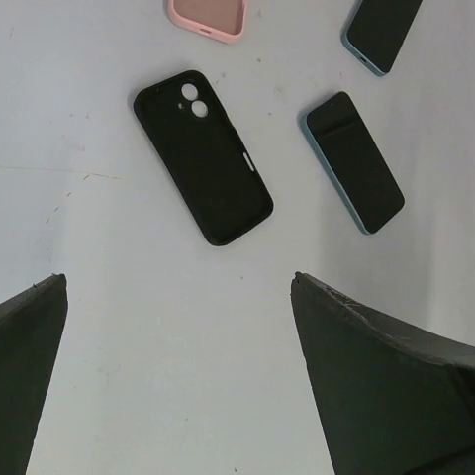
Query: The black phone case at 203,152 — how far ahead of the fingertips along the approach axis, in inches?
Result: 7.8in
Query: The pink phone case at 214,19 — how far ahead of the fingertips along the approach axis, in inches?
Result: 12.2in
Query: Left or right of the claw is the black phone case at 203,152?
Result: Right
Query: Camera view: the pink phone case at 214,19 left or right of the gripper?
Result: Right
